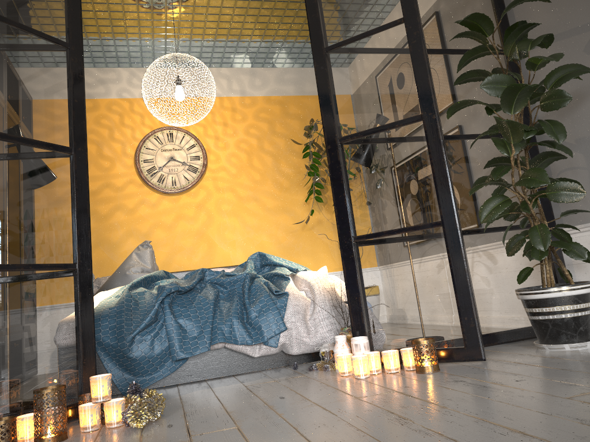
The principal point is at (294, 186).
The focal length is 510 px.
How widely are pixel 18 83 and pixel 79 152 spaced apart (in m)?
0.40

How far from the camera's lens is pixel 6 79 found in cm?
223

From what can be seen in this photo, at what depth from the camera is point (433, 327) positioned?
2460mm

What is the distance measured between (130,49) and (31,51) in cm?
281

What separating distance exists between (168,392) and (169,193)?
9.28 ft

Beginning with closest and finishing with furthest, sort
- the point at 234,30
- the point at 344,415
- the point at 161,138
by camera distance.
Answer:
1. the point at 344,415
2. the point at 234,30
3. the point at 161,138

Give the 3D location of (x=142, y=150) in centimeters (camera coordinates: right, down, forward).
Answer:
(-156, -37, 521)

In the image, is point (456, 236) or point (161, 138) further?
point (161, 138)

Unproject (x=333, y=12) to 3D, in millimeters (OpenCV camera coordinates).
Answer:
(223, -1007, 2960)

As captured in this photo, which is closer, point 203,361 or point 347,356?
point 347,356

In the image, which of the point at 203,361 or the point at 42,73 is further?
the point at 203,361

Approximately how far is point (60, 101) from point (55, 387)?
4.26ft

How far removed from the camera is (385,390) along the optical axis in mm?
2004

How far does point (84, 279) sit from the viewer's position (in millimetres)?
2350

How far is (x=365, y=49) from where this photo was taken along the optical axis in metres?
2.83

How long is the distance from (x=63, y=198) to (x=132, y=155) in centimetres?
295

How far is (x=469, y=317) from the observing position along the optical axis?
93.3 inches

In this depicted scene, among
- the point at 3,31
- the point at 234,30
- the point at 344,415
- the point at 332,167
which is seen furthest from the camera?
the point at 234,30

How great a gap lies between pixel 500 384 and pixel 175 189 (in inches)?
155

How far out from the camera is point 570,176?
9.78 feet

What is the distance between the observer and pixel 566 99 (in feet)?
7.66

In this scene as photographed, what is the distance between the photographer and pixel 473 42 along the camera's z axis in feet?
10.8

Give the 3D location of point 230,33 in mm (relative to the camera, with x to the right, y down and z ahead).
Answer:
(-629, -1496, 4993)
